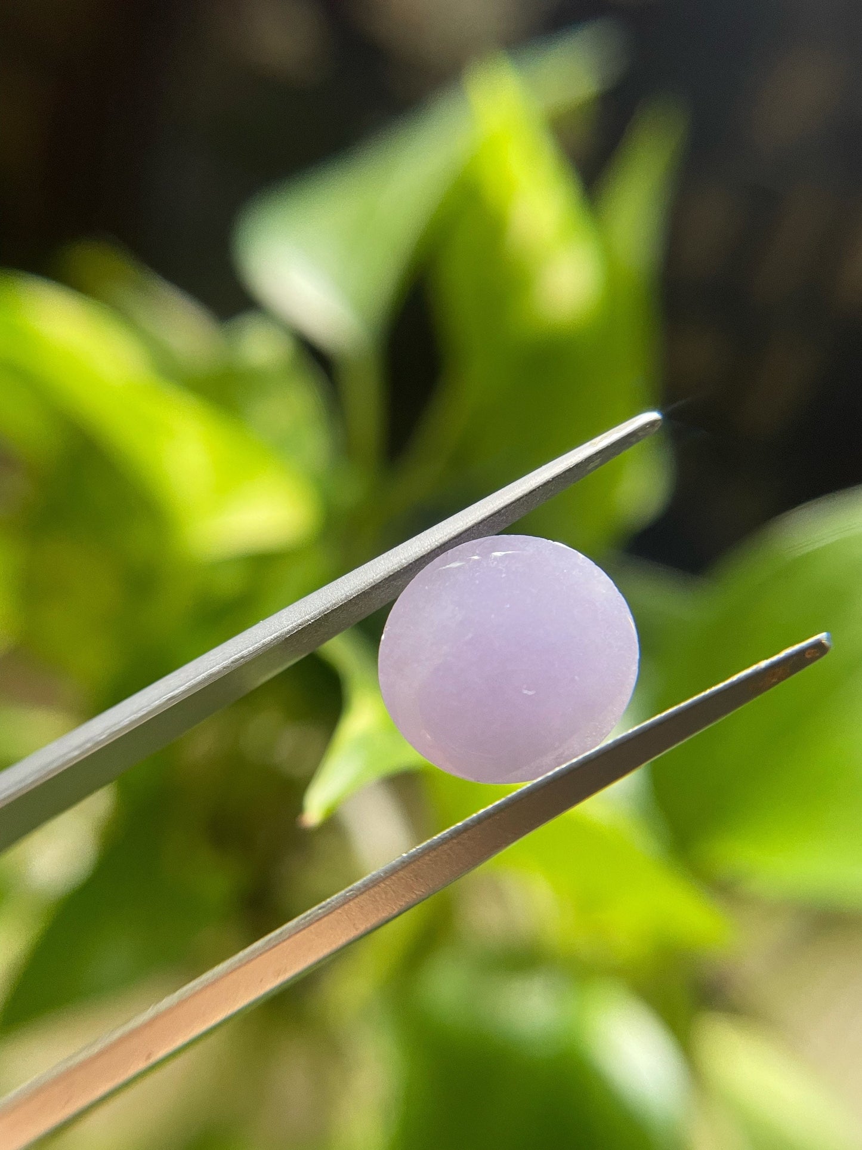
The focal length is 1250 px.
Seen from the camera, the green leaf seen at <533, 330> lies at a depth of 6.6 inches.
